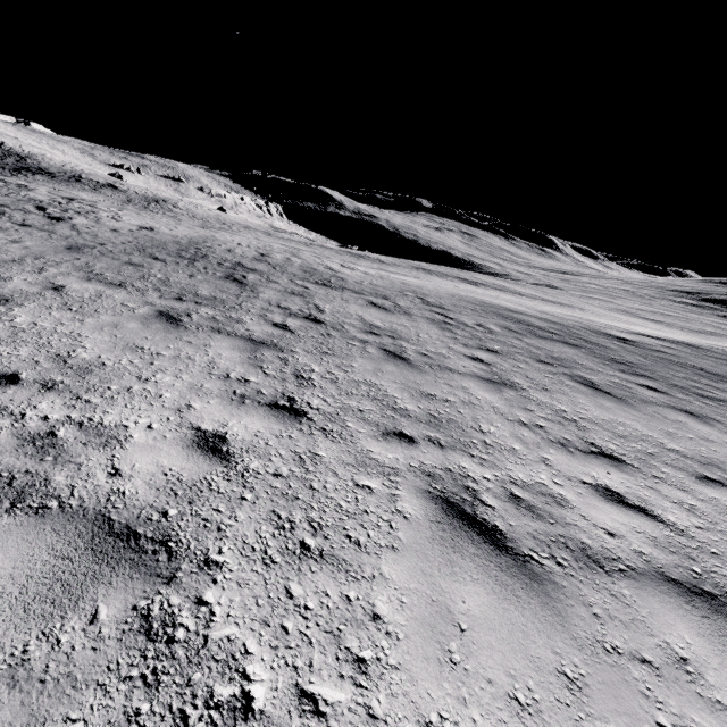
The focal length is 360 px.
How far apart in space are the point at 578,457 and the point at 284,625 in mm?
4086

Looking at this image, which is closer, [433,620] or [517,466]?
[433,620]

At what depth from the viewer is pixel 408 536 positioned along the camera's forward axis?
270 cm

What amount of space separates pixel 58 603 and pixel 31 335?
425cm

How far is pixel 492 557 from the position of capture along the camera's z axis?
8.79ft

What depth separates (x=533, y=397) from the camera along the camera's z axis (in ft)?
20.5

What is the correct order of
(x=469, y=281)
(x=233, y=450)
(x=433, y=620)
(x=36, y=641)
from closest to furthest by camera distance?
(x=36, y=641)
(x=433, y=620)
(x=233, y=450)
(x=469, y=281)

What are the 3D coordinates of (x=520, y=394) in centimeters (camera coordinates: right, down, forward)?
(269, 54, 623)

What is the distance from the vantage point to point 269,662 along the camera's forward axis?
1.74 metres

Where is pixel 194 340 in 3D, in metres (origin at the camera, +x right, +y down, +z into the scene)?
(-2.61, -0.36, 5.62)

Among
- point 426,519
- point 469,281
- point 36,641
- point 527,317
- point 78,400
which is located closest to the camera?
point 36,641

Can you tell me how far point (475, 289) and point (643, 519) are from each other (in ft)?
136

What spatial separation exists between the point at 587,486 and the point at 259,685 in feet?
12.1

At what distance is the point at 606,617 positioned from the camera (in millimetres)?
2373

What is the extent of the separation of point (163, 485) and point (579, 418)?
5.78 meters

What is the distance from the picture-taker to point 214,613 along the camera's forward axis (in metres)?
1.90

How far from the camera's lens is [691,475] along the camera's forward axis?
15.4 feet

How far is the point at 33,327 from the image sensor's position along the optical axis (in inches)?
192

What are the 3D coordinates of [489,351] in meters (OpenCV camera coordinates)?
(2.92, -0.28, 8.45)

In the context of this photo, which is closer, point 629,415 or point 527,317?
point 629,415

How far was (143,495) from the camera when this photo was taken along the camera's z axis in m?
2.57

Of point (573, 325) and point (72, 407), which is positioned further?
point (573, 325)

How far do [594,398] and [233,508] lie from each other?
6.74m
